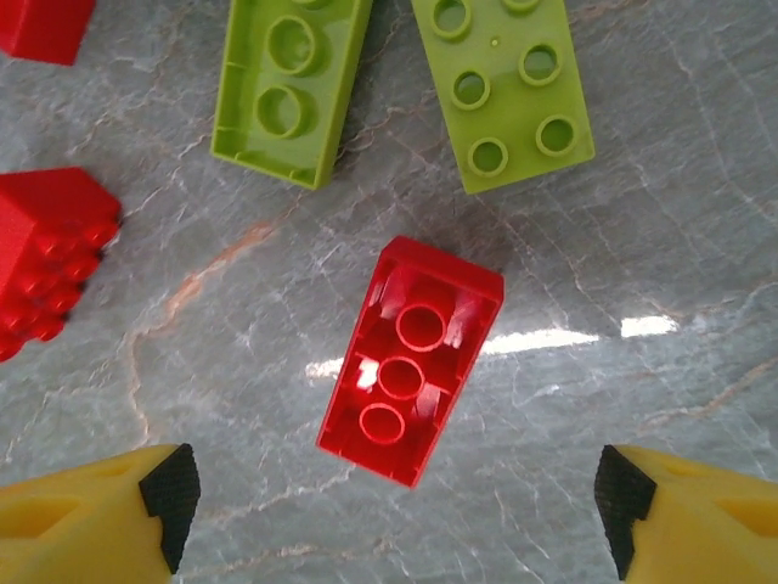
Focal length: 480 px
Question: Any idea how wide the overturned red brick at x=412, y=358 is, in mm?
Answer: 31 mm.

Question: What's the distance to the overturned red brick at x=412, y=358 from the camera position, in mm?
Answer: 124 mm.

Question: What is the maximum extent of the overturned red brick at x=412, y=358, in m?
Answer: 0.066 m.

